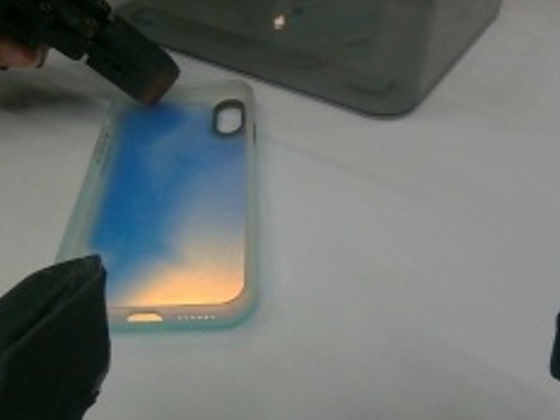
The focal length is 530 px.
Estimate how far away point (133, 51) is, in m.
0.25
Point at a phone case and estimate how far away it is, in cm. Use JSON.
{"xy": [165, 206], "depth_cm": 23.0}
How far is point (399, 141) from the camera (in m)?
0.26
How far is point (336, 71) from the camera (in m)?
0.30
